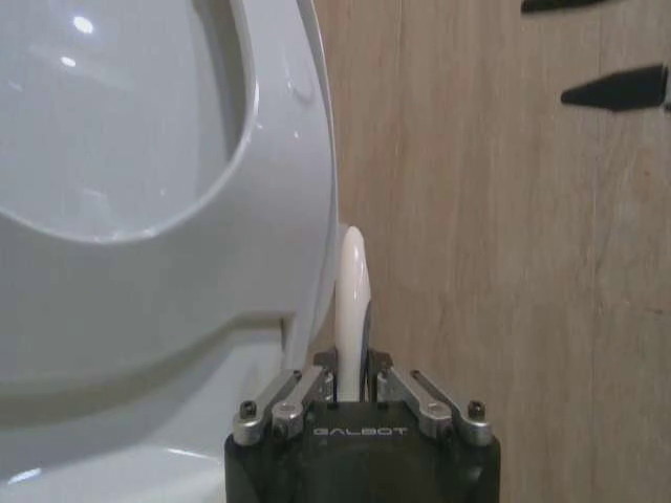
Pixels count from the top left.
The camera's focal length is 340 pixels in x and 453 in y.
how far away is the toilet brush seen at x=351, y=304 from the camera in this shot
Approximately 0.198 m.
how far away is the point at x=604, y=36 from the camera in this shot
Approximately 0.451 m.
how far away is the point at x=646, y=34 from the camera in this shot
Approximately 0.425 m.
